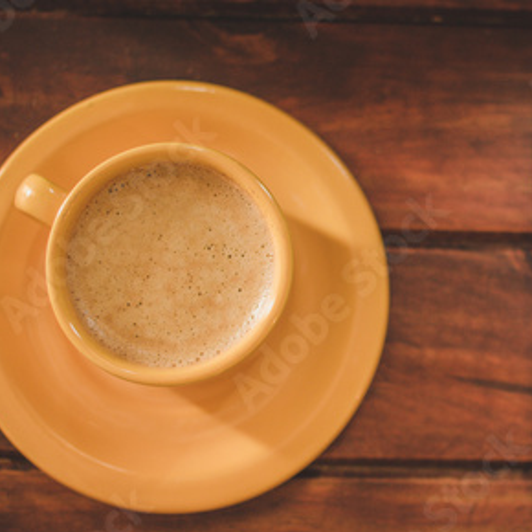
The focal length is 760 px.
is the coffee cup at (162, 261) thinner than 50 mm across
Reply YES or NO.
NO

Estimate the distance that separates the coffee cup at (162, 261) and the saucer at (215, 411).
I'd say 59 mm.

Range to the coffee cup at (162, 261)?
It's about 272 mm away.

